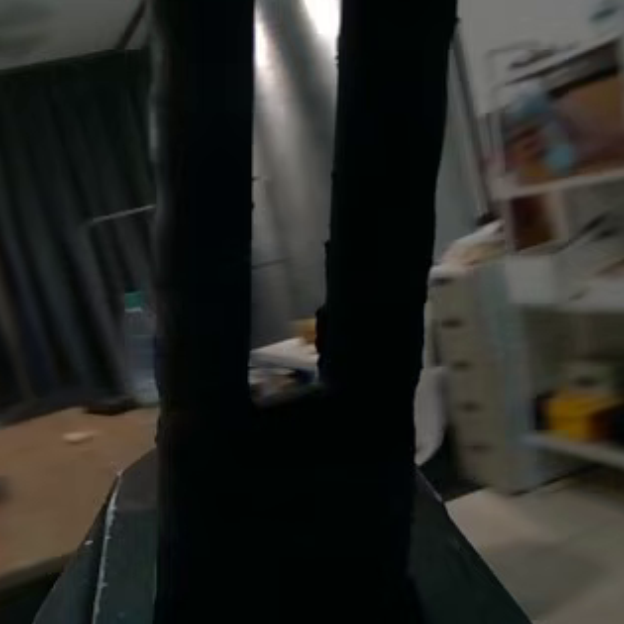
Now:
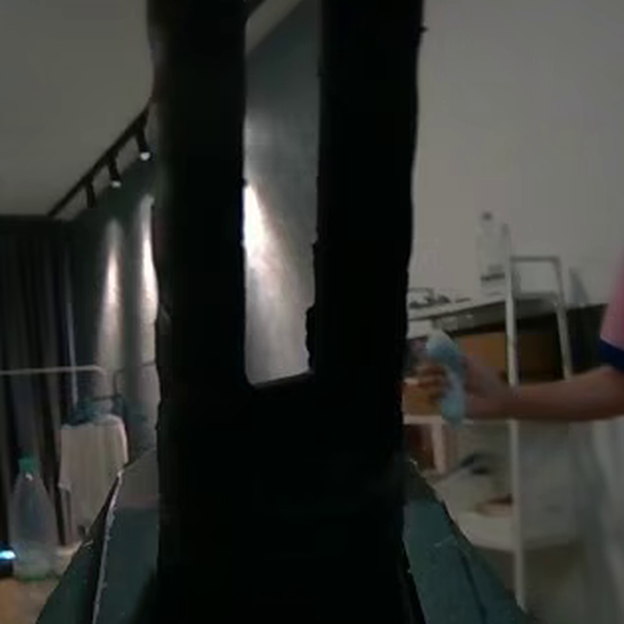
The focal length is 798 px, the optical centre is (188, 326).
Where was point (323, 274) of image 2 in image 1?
on the gripper
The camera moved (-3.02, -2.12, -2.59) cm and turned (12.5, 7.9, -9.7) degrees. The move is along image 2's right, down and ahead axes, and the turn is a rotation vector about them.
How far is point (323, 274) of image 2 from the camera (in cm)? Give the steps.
Same point in image 1: it moves with the camera, so can't triangulate
Estimated depth ≈ 6.9 cm
